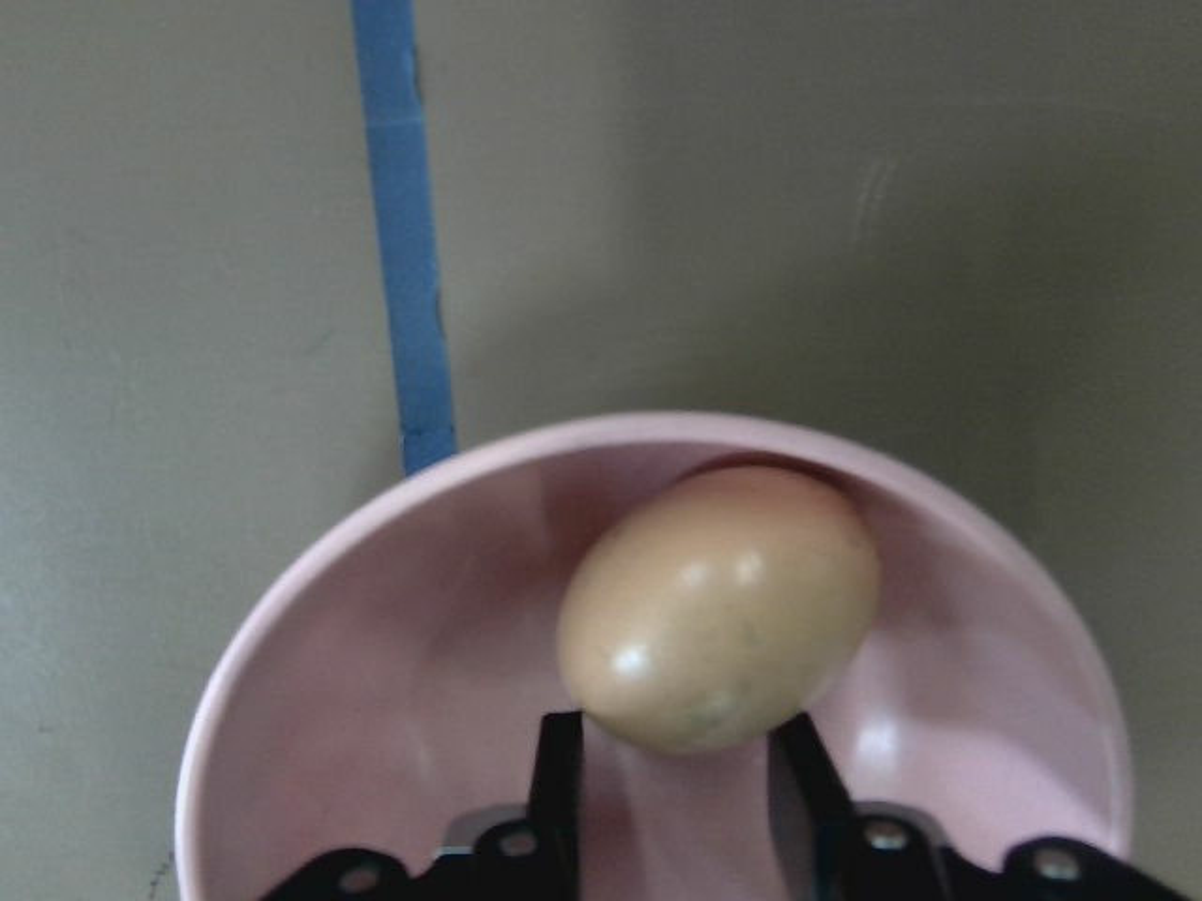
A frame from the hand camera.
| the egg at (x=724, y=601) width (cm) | 5.6 |
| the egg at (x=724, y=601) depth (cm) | 13.5 |
